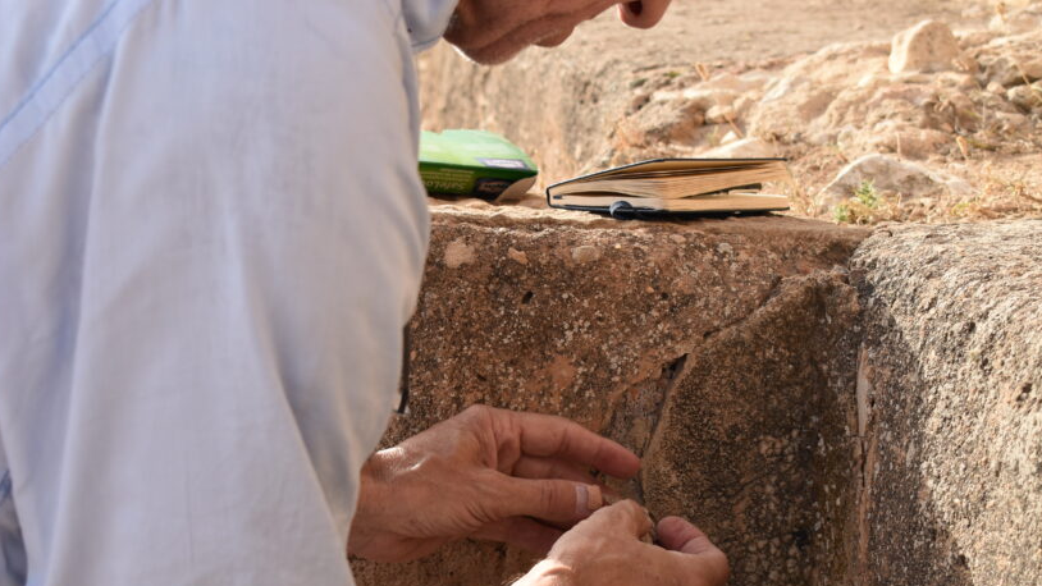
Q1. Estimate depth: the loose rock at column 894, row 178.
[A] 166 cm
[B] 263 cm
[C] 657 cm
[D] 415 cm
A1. [A] 166 cm

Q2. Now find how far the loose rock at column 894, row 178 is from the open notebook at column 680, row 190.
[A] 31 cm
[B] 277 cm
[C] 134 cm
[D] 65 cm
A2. [A] 31 cm

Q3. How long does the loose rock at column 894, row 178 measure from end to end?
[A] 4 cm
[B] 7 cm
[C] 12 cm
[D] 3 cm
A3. [C] 12 cm

